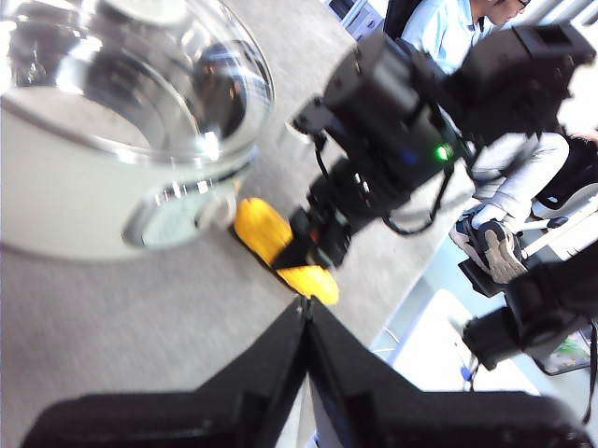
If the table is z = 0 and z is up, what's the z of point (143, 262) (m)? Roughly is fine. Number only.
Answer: 0.00
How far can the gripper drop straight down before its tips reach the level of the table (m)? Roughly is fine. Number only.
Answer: 0.23
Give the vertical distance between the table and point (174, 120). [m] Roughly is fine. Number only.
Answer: 0.04
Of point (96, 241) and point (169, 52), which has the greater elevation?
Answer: point (169, 52)
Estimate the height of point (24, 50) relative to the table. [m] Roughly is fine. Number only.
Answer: 0.04
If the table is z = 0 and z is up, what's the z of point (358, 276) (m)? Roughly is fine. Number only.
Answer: 0.00
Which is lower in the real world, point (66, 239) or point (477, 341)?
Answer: point (477, 341)
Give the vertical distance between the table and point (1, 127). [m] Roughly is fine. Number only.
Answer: 0.13
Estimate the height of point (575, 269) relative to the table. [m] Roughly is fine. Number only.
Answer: 0.17
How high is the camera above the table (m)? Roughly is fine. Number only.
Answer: 0.32
